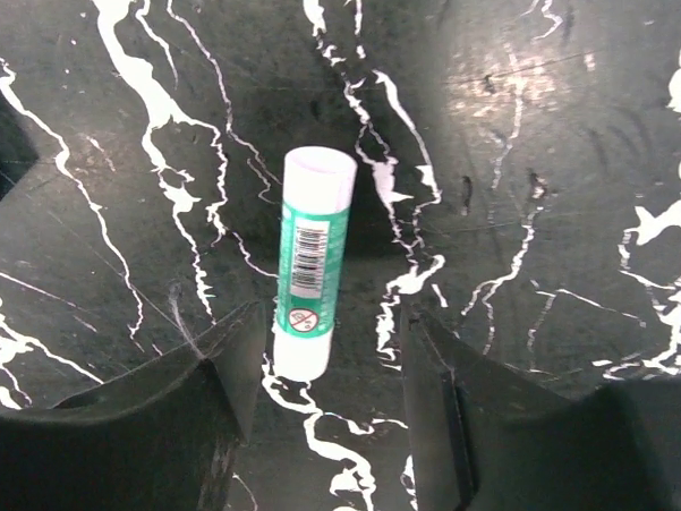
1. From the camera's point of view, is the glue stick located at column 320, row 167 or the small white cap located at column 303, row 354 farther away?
the small white cap
